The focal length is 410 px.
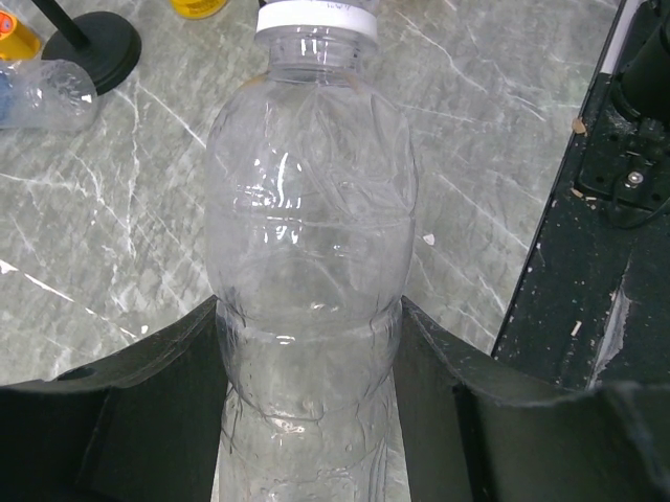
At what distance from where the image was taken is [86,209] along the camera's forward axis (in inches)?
15.13

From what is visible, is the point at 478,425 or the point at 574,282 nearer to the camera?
the point at 478,425

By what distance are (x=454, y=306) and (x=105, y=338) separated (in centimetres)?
28.4

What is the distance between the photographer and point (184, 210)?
0.368 metres

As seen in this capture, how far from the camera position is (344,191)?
0.299ft

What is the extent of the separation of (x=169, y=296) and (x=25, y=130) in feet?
0.877

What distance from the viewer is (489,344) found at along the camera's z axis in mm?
294

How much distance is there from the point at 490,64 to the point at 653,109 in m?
0.135

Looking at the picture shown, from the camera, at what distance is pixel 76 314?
1.148 ft

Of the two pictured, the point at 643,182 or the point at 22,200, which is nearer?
the point at 643,182

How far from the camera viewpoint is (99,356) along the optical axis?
1.096 feet

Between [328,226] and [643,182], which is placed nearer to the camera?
[328,226]

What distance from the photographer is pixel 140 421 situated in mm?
71

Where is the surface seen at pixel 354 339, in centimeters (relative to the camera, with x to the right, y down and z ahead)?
(0.5, 2.1, 9.9)

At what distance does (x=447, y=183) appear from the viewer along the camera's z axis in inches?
13.37

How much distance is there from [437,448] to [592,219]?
0.297m

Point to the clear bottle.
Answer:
[309, 230]

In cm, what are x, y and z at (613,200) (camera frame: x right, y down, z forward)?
(21.2, -4.0, 30.7)
